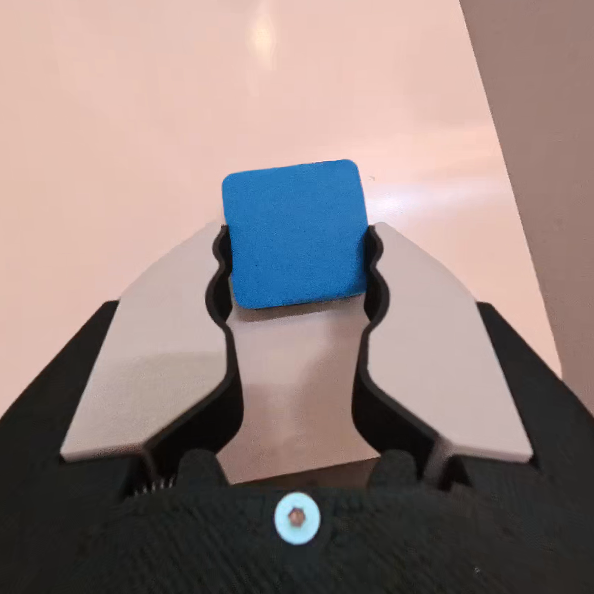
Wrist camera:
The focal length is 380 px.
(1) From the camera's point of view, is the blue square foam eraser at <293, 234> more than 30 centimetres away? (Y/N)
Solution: N
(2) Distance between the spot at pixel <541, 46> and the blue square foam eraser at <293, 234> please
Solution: 13.8 centimetres
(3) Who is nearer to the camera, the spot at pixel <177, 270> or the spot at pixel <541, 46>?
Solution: the spot at pixel <177, 270>
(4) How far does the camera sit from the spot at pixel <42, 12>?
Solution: 16.0 centimetres
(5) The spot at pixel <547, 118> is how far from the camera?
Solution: 15.2 centimetres
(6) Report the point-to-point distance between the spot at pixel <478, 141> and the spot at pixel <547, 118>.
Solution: 3.1 centimetres
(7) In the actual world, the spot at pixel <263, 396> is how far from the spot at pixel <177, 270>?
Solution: 7.2 centimetres
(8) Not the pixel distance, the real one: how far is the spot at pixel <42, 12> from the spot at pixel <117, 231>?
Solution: 11.0 centimetres
